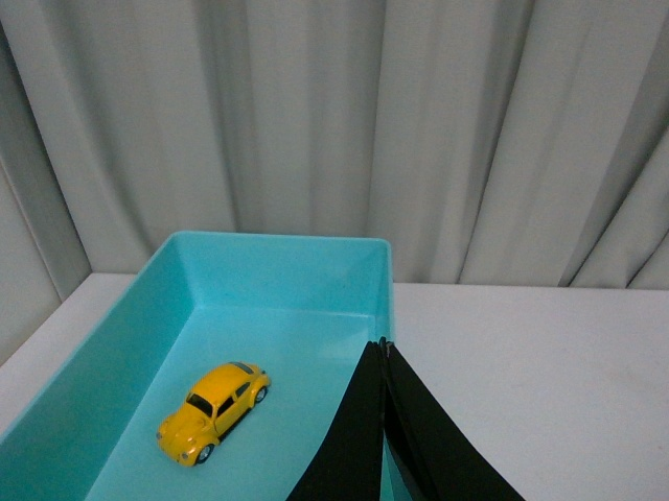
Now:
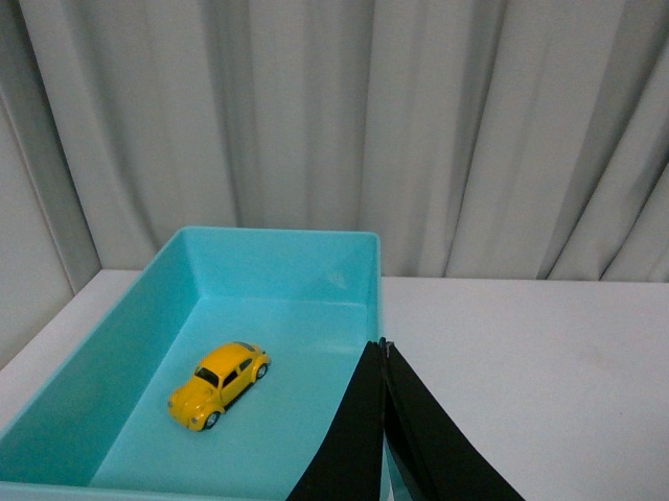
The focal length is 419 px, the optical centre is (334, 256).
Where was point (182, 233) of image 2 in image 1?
[175, 238]
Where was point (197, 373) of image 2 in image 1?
[188, 399]
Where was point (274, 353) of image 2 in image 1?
[275, 371]
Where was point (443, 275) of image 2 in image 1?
[458, 281]
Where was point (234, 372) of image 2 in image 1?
[230, 398]
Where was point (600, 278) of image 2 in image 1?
[627, 286]
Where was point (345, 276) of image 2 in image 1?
[352, 285]
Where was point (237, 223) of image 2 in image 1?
[236, 226]
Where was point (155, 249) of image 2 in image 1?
[148, 253]
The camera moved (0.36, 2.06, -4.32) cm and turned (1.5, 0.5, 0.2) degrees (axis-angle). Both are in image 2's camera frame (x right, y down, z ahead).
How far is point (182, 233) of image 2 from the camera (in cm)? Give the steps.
Same point in image 1: (175, 238)
Lens distortion: small
Without the rotation = (175, 238) rotated by (-1.5, -0.5, -0.2) degrees = (171, 250)
Shift in y = 250 - 233 = 17 px
Pixels from centre = 250 - 256 = -6 px
Depth = (focal length · move down - pixels from centre · move ahead) / shift = (419 · 2.06 - (-6) · (-4.32)) / 17 = (863.14 - 25.92) / 17 = 837.22 / 17 = 49.2 cm
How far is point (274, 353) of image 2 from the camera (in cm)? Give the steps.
Same point in image 1: (275, 371)
Lens distortion: small
Without the rotation = (275, 371) rotated by (-1.5, -0.5, -0.2) degrees = (271, 383)
Shift in y = 383 - 353 = 30 px
Pixels from centre = 383 - 256 = 127 px
Depth = (focal length · move down - pixels from centre · move ahead) / shift = (419 · 2.06 - 127 · (-4.32)) / 30 = (863.14 - (-548.64)) / 30 = 1411.78 / 30 = 47.1 cm
